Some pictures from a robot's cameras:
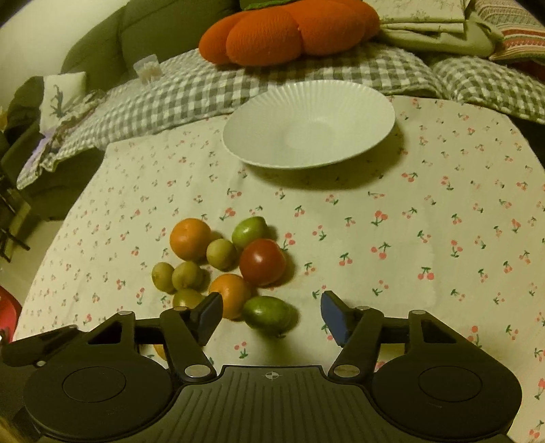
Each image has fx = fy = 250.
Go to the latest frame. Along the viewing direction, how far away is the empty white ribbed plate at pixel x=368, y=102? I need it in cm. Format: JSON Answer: {"answer_cm": 28.2}
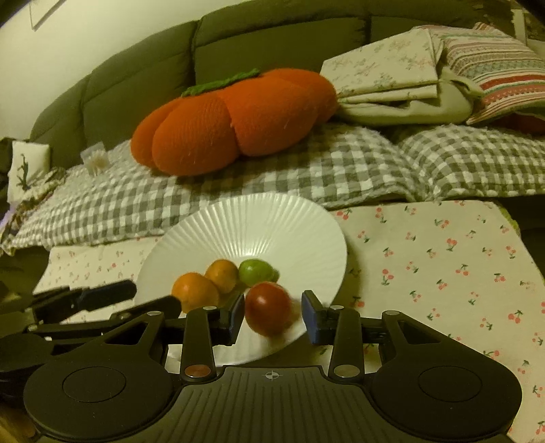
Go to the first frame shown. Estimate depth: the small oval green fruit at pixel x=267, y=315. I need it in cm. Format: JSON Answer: {"answer_cm": 17.3}
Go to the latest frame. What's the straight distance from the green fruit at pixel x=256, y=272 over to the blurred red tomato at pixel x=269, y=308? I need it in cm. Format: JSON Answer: {"answer_cm": 9.7}
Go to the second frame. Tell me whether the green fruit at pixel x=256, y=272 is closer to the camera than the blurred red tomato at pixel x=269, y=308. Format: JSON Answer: {"answer": false}
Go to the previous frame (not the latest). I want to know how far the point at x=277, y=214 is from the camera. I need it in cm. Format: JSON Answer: {"answer_cm": 25.1}
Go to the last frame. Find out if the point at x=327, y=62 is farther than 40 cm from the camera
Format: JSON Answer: {"answer": true}
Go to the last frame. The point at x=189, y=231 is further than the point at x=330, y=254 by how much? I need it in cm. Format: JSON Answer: {"answer_cm": 7.9}
